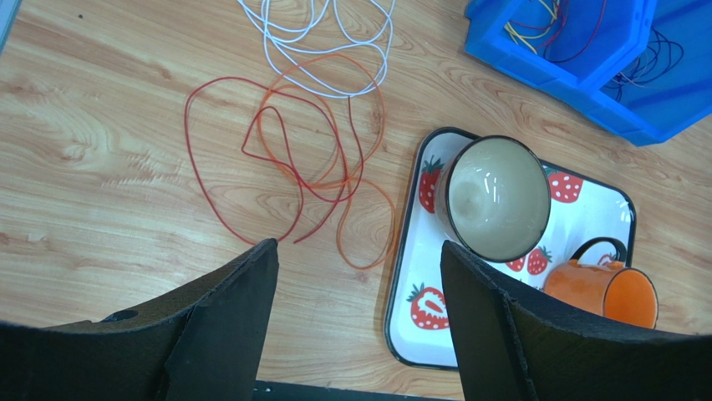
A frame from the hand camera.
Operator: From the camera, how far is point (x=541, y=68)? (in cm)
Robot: 41.0
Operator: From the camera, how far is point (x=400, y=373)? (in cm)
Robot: 39.2
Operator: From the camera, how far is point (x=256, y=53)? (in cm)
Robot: 35.6
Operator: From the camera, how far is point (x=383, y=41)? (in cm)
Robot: 40.4
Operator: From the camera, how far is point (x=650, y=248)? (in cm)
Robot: 54.0
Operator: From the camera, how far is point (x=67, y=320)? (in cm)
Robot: 29.5
